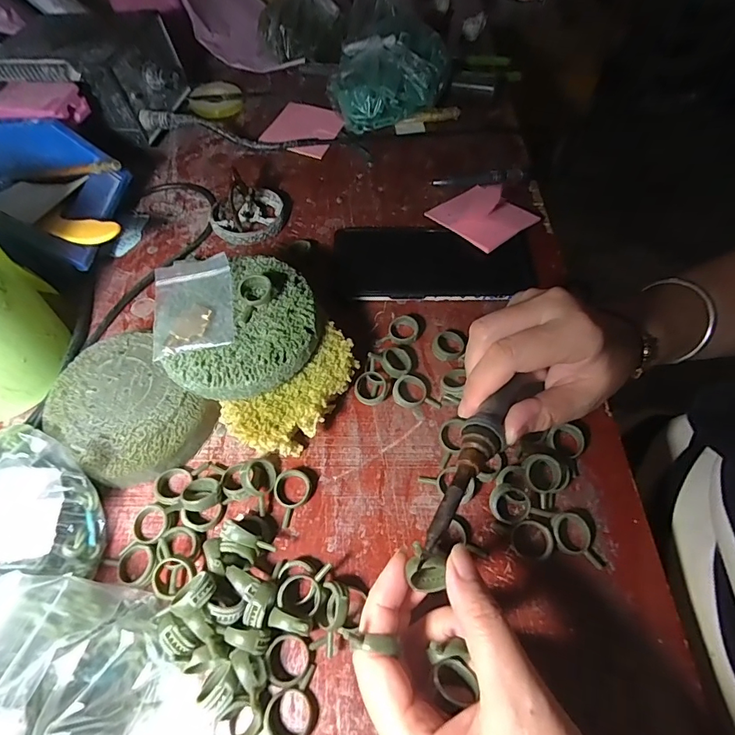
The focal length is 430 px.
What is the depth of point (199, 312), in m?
0.269
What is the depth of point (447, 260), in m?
0.366
